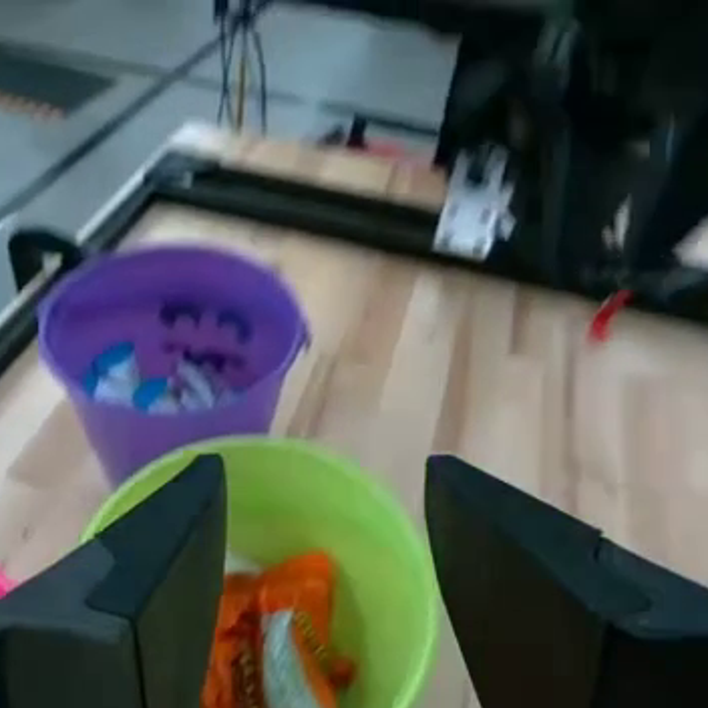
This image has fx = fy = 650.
Operator: Work out how far the gripper fingertips are from the purple cup. Answer in inches. Answer in JSON.
Robot: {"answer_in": 13.2}
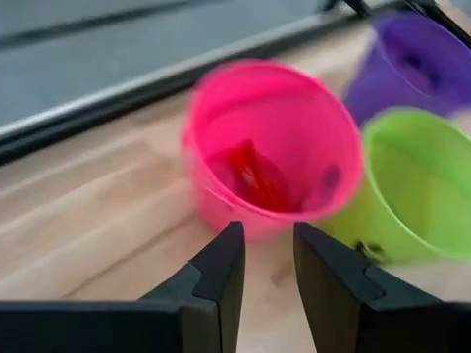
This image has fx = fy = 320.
Operator: Work out how far the gripper fingertips are from the green cup near x=429, y=211. Answer in inches. Answer in JSON.
Robot: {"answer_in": 12.4}
